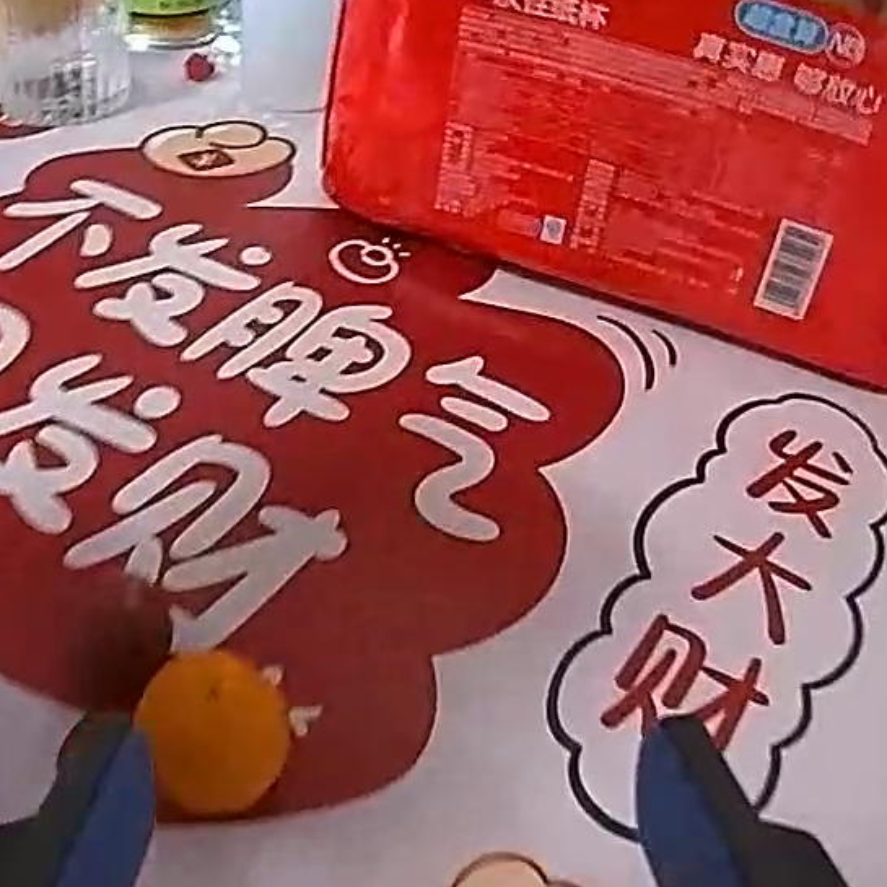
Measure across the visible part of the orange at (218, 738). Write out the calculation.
True size ~ 4.2 cm
Edge pixels: (191, 654), (243, 811)
Apparent size = sqrt((243 - 191)**2 + (811 - 654)**2) = 165 px
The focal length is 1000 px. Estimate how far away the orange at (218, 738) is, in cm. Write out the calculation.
Distance from the camera = focal length * true size / apparent size = 1000 * 4.2 / 165 = 25.5 cm
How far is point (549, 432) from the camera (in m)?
0.363
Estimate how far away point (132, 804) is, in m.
0.107
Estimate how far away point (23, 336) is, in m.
0.377
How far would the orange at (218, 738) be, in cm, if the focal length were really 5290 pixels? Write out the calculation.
Distance from the camera = focal length * true size / apparent size = 5290 * 4.2 / 165 = 134.7 cm
